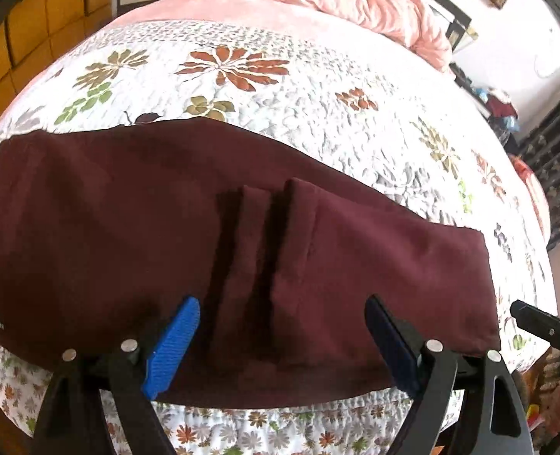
Query: Find the maroon pants and give the pixel.
Result: 126,230
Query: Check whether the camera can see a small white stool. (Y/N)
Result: N.
Query: how far is the surface at 274,273 from the surface at 123,202 in real life
Give it in centimetres. Reply in plain English.
Result: The actual distance between the surface at 123,202 and the surface at 274,273 is close to 12.0 cm.
Query: Give the pixel coordinates of a floral bedspread.
Result: 319,111
